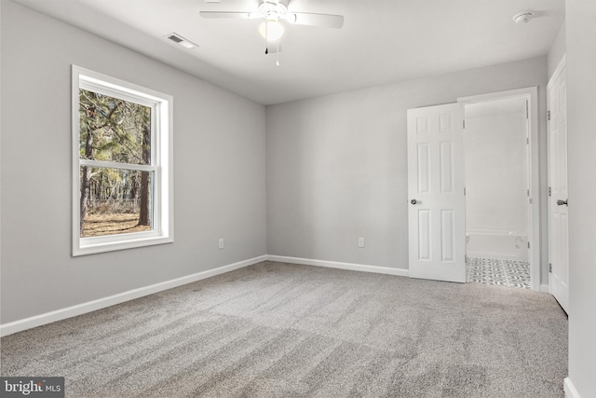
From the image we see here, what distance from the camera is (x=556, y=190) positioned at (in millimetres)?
3088

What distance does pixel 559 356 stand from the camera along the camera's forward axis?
6.56 feet

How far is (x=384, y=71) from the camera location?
3842 millimetres

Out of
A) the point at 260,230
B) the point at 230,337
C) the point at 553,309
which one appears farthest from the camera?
the point at 260,230

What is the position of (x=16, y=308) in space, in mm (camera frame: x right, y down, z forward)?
(-2094, 817, 2416)

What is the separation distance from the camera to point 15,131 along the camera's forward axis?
7.95ft

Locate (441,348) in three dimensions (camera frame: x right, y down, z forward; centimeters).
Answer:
(94, 98, 213)

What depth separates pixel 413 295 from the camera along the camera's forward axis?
3.29 m

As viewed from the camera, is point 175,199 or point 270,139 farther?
point 270,139

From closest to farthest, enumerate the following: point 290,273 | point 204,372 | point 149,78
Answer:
point 204,372 < point 149,78 < point 290,273

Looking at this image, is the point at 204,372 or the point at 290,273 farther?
the point at 290,273

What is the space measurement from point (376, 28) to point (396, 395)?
2.77 metres

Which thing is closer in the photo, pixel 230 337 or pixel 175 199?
pixel 230 337

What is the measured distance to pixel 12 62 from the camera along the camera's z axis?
7.91 ft

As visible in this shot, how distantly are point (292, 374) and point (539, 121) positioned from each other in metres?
3.54

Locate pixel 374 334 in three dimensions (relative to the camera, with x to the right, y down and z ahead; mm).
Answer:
(560, 983, 2367)

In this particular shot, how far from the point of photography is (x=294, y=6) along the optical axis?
253 cm

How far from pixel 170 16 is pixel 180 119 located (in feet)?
4.24

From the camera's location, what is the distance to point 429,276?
3936 millimetres

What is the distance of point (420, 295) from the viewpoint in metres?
3.29

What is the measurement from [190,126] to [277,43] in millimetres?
1736

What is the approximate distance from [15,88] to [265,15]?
1951 mm

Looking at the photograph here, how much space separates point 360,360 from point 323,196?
2.98 m
